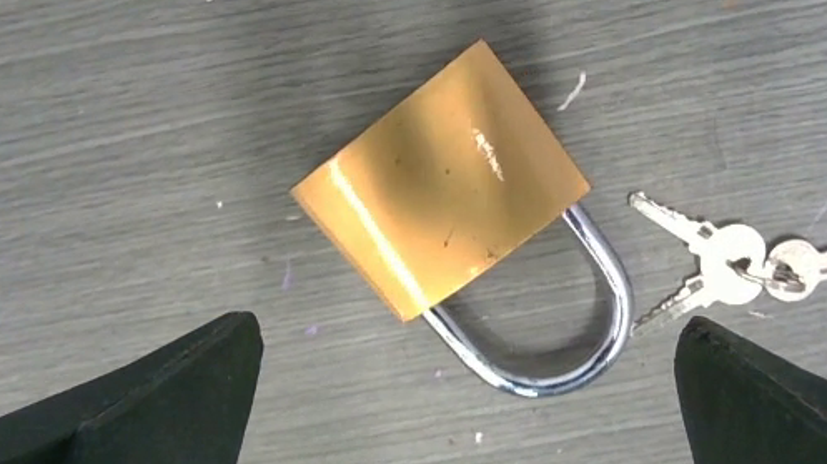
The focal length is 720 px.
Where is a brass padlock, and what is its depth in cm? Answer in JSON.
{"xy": [441, 177], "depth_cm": 19.2}
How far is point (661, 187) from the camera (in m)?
0.207
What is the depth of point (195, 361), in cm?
11.5
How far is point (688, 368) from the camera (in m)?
0.141
